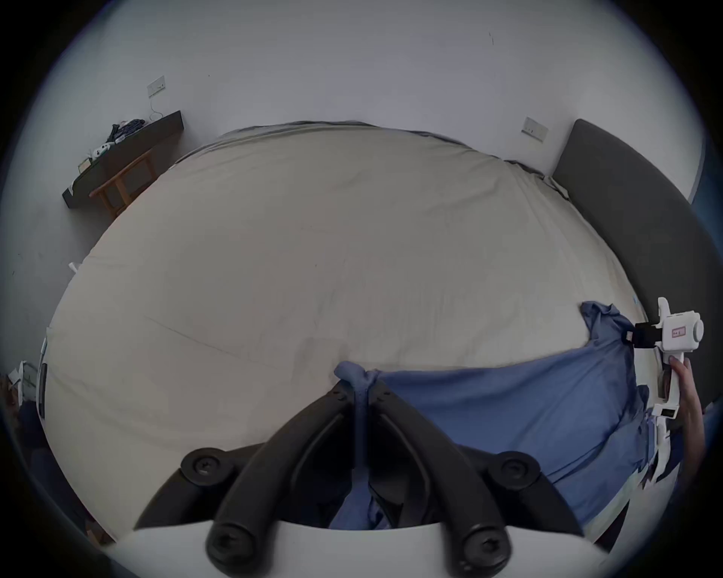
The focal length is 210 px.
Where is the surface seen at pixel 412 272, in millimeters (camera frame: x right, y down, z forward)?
(70, -24, 290)

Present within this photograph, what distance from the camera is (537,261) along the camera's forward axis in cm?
34.4

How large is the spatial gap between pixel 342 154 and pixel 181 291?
21.47 inches

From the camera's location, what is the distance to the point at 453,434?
0.531ft

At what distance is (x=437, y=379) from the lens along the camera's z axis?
0.193m

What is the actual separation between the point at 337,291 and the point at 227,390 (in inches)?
6.70

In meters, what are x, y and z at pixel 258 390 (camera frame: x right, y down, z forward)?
(-0.103, 0.099, 0.182)

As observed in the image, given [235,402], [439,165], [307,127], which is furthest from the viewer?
[307,127]

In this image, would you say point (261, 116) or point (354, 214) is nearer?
point (354, 214)

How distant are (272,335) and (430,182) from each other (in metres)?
0.493

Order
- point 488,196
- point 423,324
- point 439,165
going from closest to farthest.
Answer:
1. point 423,324
2. point 488,196
3. point 439,165

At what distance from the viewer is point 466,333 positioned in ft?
0.785

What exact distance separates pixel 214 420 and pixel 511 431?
1.018ft

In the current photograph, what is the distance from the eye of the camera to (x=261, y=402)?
17.5 centimetres

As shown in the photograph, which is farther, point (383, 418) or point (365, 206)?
point (365, 206)

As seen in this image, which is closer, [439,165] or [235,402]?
[235,402]

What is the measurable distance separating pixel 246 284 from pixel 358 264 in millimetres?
154

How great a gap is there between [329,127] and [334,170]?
1.742ft

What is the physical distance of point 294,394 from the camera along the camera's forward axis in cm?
18.5

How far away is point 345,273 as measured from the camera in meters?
0.278

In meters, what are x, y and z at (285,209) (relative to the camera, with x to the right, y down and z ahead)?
(-0.140, -0.148, 0.358)

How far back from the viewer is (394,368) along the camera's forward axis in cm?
20.9

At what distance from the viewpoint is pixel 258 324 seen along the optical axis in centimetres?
22.4
